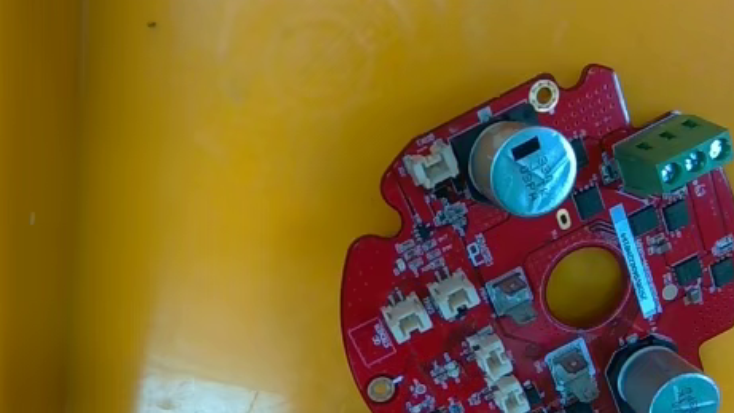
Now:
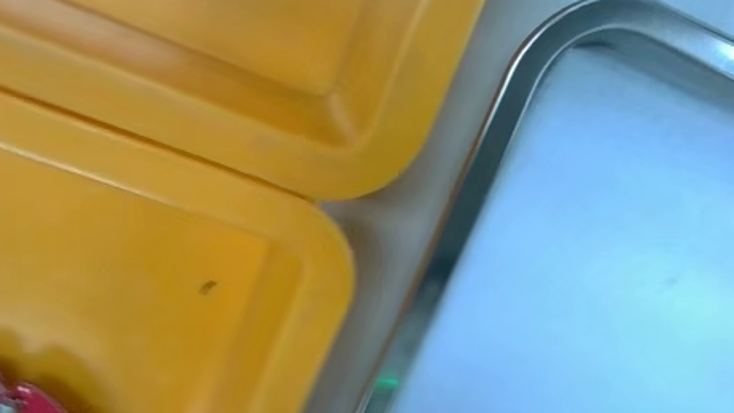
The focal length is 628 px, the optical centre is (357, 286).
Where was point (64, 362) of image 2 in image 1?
out of view
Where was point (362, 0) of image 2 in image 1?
out of view
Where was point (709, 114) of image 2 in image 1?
out of view
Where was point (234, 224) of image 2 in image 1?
out of view
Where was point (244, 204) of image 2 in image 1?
out of view
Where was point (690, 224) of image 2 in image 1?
out of view
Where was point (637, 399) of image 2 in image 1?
out of view
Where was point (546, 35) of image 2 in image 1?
out of view
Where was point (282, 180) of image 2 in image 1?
out of view
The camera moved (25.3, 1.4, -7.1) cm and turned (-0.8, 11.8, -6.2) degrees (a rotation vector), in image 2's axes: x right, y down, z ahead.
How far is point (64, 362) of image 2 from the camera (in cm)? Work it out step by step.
In image 1: out of view, so can't triangulate
Depth ≈ 25.9 cm
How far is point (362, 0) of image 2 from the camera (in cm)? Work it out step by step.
In image 1: out of view, so can't triangulate
Depth ≈ 21.8 cm
